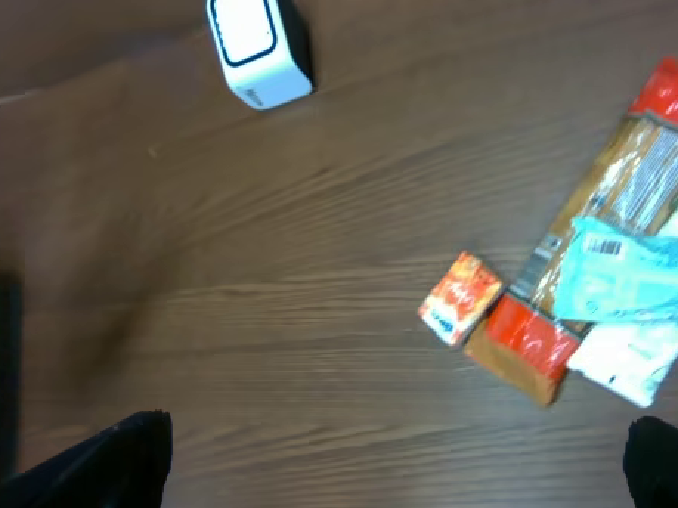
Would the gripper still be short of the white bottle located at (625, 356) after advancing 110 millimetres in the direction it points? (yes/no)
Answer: yes
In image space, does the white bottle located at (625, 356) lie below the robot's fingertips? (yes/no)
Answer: no
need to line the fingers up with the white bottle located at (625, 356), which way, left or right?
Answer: right
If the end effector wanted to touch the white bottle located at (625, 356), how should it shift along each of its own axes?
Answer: right: 178 millimetres, down: 154 millimetres, forward: 244 millimetres
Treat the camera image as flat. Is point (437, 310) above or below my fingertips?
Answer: above
